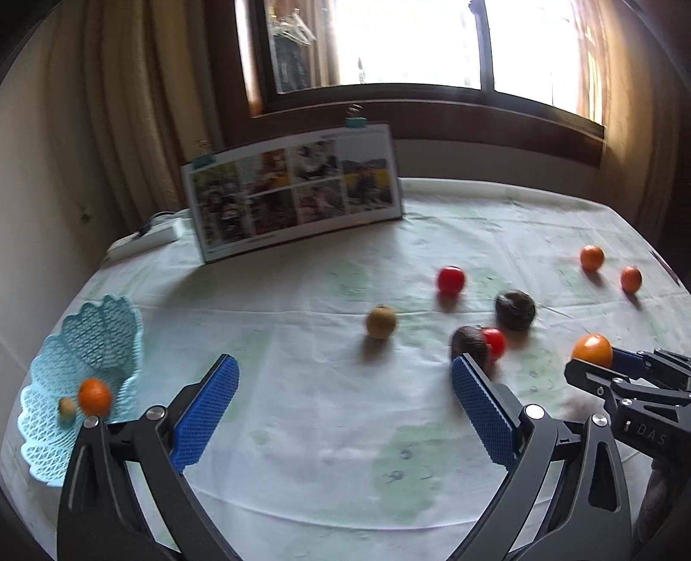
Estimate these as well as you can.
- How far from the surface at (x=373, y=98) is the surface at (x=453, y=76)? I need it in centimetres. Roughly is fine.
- I get 30 cm.
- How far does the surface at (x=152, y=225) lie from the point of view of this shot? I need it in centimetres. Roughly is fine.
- Roughly 42 cm from the viewpoint.
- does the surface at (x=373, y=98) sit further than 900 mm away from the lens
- no
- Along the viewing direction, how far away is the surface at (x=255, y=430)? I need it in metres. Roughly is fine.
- About 0.16 m.
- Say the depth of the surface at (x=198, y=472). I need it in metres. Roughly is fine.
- About 0.13 m from the camera.
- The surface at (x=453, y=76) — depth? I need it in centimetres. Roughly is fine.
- Looks like 62 cm.
